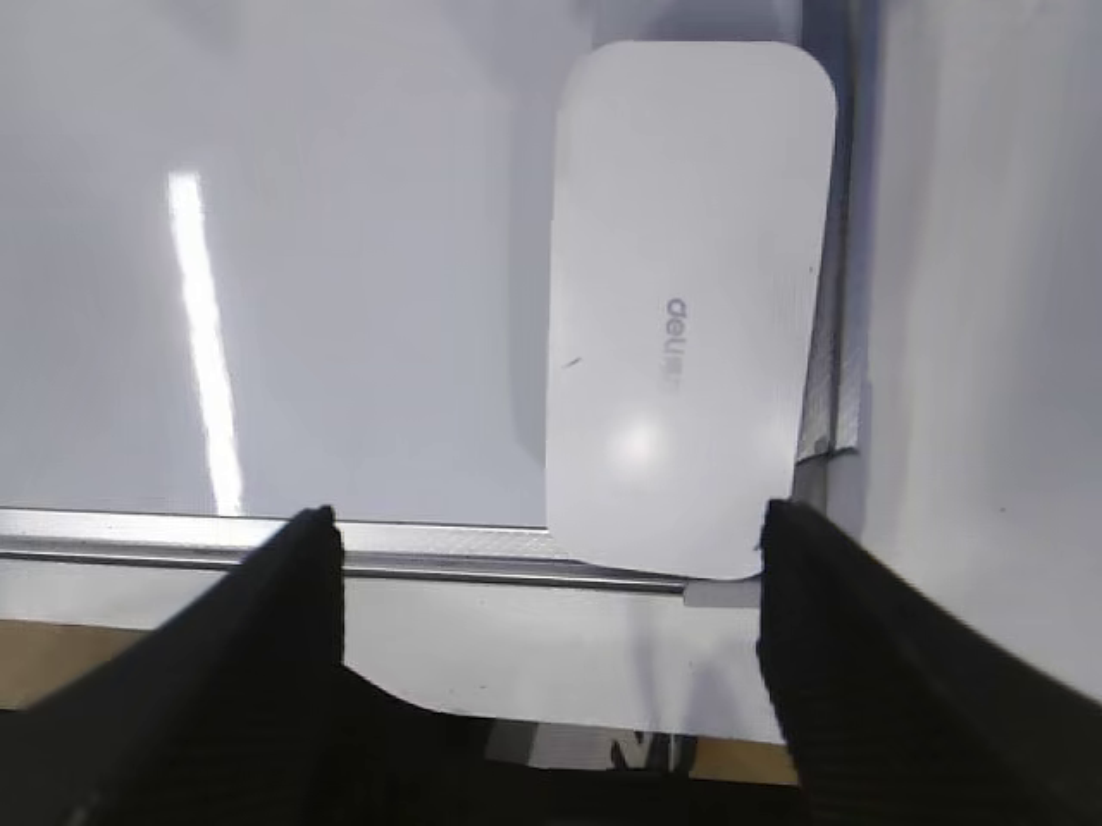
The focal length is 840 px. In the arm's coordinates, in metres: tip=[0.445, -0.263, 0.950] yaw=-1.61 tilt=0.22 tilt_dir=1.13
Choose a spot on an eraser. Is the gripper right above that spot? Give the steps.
Eraser: at (689, 327)
Going straight down, the gripper lands at: (617, 358)
Gap right in the image ≈ 0.017 m
Gap up in the image ≈ 0.009 m
Image right, in the arm's axes = (cos(yaw), sin(yaw)) = (cos(-1.61), sin(-1.61)) = (-0.039, -0.999)
Image up, in the arm's axes = (-sin(yaw), cos(yaw)) = (0.999, -0.039)
Move = gap right × image right + gap up × image up = 0.017 × (-0.039, -0.999) + 0.009 × (0.999, -0.039) = (0.008, -0.017) m
Goal = tip + move = (0.445, -0.263) + (0.008, -0.017) = (0.453, -0.280) m
Length of the move = √(0.008² + (-0.017)²) = 0.019 m
Lined up (within 0.02 m)? 0.019 < 0.02, so yes
